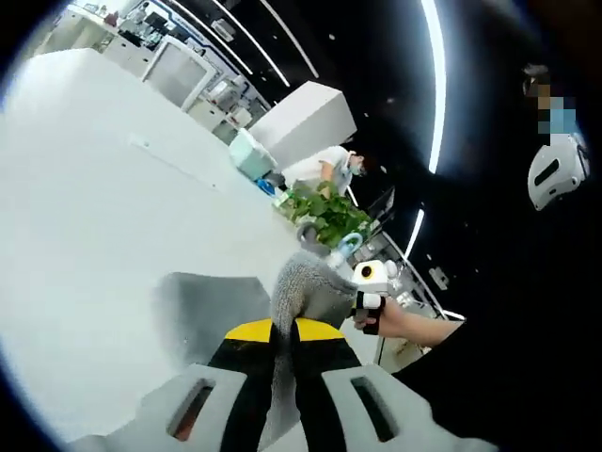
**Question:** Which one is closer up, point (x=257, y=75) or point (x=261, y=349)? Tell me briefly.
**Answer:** That's point (x=261, y=349).

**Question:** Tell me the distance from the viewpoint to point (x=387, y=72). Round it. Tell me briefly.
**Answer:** 1.8 m or so.

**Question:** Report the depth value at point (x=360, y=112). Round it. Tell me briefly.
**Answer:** Close to 3.1 m.

